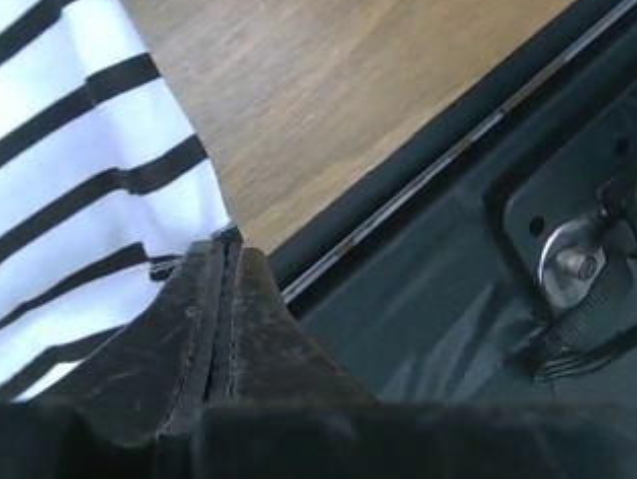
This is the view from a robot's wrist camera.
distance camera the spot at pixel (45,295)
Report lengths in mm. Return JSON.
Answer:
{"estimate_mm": 191}
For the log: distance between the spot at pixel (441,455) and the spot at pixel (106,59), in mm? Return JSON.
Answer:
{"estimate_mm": 163}
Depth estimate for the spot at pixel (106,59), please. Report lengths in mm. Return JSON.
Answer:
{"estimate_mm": 179}
